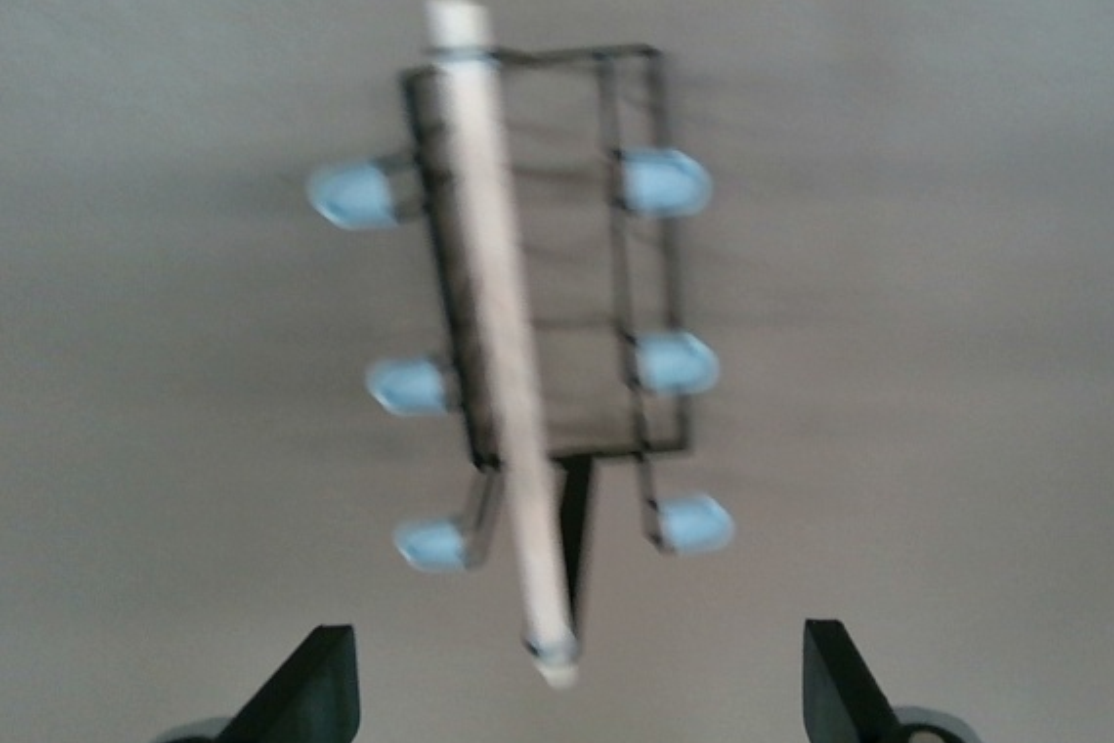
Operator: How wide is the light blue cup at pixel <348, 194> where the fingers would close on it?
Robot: About 2.8 centimetres.
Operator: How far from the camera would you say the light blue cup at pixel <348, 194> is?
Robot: It's 25.8 centimetres away.
